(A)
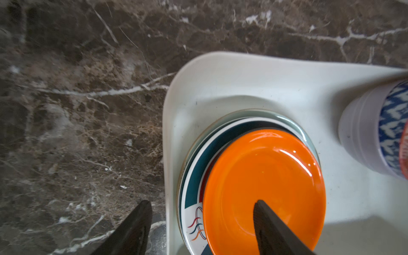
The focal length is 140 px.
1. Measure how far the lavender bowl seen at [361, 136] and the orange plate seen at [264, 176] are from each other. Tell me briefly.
Close to 136 mm.
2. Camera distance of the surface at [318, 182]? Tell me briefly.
176 mm from the camera.
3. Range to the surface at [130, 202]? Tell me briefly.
Maybe 174 mm.
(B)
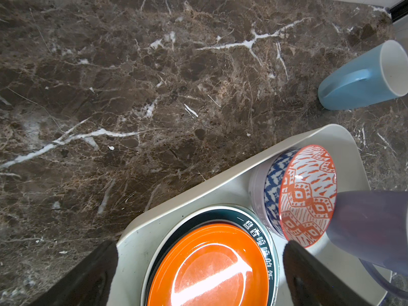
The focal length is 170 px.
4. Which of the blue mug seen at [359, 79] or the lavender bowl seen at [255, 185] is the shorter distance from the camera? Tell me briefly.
The lavender bowl is nearer.
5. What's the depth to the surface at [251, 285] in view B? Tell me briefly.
Looks like 224 mm.
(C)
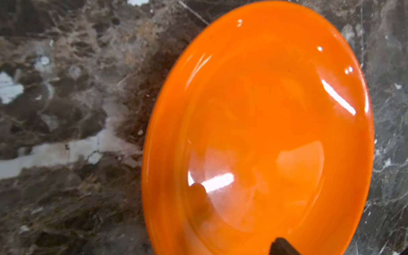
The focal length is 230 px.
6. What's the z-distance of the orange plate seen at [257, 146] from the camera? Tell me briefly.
Approximately 132 mm.
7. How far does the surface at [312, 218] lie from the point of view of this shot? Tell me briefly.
Looks like 156 mm.
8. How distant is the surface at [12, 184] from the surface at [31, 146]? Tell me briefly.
The distance is about 15 mm.
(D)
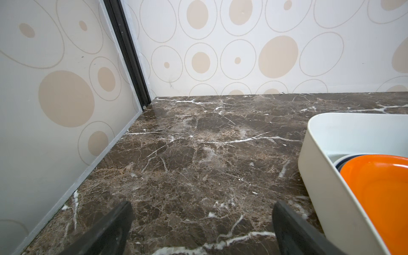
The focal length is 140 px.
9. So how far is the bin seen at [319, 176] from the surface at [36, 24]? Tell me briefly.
Approximately 470 mm.
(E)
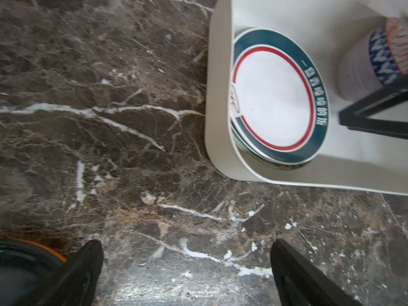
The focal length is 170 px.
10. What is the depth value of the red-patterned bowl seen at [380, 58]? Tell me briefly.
The camera is 271 mm from the red-patterned bowl seen at [380, 58].
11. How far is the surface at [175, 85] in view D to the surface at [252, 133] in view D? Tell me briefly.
That's roughly 311 mm.
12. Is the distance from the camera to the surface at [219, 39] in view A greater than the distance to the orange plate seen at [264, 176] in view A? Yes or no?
yes
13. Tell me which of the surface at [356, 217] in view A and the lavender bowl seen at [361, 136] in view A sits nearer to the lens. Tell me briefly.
It looks like the lavender bowl seen at [361, 136] in view A is nearer.
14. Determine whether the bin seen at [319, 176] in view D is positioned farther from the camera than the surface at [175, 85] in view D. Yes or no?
no
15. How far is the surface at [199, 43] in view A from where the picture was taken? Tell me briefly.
That's 193 mm.
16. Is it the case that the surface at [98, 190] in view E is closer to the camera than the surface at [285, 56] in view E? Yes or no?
yes
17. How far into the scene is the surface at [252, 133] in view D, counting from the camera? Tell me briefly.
About 310 mm.
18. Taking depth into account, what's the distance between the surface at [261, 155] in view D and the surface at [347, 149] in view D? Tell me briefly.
About 130 mm.
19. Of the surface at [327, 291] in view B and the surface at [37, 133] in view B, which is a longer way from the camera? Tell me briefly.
The surface at [37, 133] in view B is the more distant one.
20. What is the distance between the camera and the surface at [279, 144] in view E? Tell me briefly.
Estimated at 240 mm.
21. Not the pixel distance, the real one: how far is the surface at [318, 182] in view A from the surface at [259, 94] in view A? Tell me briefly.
Somewhere around 127 mm.
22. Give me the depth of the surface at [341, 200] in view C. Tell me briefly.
160 mm, roughly.
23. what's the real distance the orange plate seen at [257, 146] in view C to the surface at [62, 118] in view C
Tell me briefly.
It's about 99 mm.
